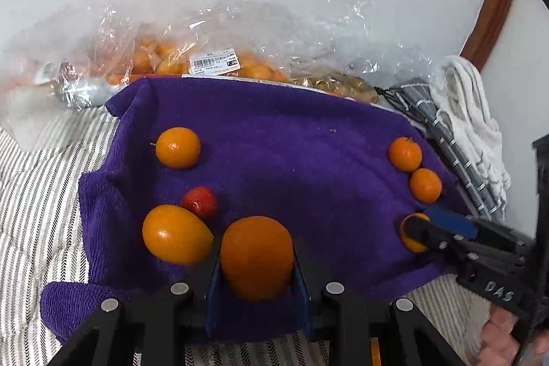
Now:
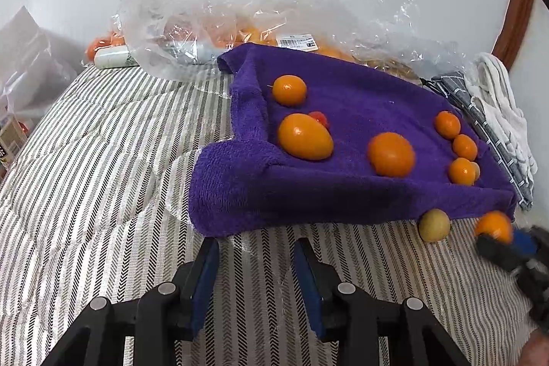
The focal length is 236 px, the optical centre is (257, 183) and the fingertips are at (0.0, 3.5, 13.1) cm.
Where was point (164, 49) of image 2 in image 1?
[57, 94]
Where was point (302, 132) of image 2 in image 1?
[168, 234]
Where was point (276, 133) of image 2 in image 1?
[140, 232]
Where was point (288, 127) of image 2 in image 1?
[151, 227]
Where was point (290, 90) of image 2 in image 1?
[177, 150]
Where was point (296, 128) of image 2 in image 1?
[161, 229]
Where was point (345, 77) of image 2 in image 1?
[268, 107]
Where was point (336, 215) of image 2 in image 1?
[209, 344]
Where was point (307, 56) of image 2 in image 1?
[215, 86]
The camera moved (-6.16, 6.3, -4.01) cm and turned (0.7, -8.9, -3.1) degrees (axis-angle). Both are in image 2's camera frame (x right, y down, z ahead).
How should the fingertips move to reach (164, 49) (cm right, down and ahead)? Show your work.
In image 1: (57, 94)
Lens distortion: significant, but it mostly cancels in the depth
Without the rotation = (57, 94) rotated by (-0.7, 8.9, 3.1) degrees = (118, 98)
Parallax in y = 98 - 49 = 49 px
Pixels from centre = 98 - 183 = -85 px
Depth = (focal length · move down - pixels from centre · move ahead) / parallax = (236 · 6.3 - (-85) · (-4.01)) / 49 = (1486.8 - 340.85) / 49 = 1145.95 / 49 = 23.4 cm
Right of the camera ≈ -11.2 cm
Down from the camera ≈ -16.1 cm
From the fingertips = (right, down, depth) - fingertips = (-11.2, -16.1, 23.4) - (0.0, 3.5, 13.1) = (-11.2, -19.6, 10.3) cm
Between the fingers? no
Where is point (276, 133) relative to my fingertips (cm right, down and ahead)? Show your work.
In image 1: (140, 232)
Lens distortion: too large to triangulate
Estimated depth ≈ 16.8 cm
Right of the camera = (x - centre x) · depth / focal length = (276 - 257) · 16.8 / 236 = 1.4 cm
Down from the camera = (y - centre y) · depth / focal length = (133 - 183) · 16.8 / 236 = -3.6 cm
From the fingertips = (right, down, depth) - fingertips = (1.4, -3.6, 16.8) - (0.0, 3.5, 13.1) = (1.4, -7.1, 3.7) cm
Between the fingers? no
